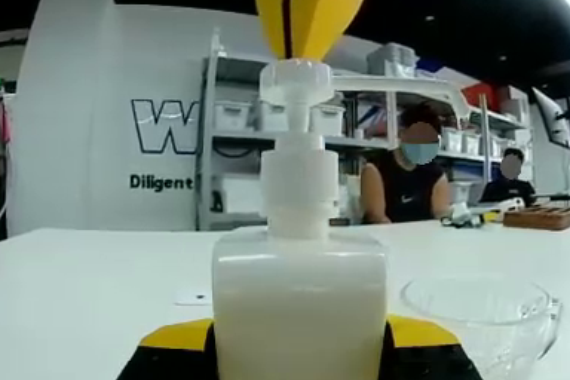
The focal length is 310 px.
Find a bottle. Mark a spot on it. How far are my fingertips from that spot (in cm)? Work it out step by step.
Where the fingertips would meet: at (290, 305), depth ≈ 12.4 cm
Bottle: at (297, 287), depth ≈ 8.9 cm
Forward = object depth − fingertip depth = 8.9 − 12.4 = -3.5 cm
Right of the fingertips ≈ 0.3 cm
Down from the fingertips ≈ -2.0 cm
Distance = √(forward² + right² + down²) = √((-3.5)² + 0.3² + (-2.0)²) = 4.0 cm
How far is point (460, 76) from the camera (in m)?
3.66
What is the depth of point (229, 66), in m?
2.17
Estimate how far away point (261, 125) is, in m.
2.15
